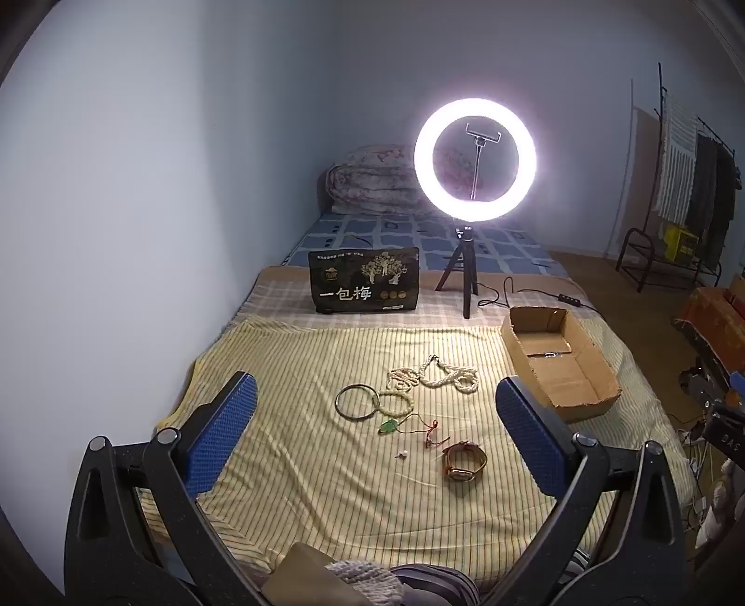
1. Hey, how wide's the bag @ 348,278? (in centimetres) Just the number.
14.1
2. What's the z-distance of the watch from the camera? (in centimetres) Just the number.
32.3
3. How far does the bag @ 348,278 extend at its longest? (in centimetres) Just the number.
23.7
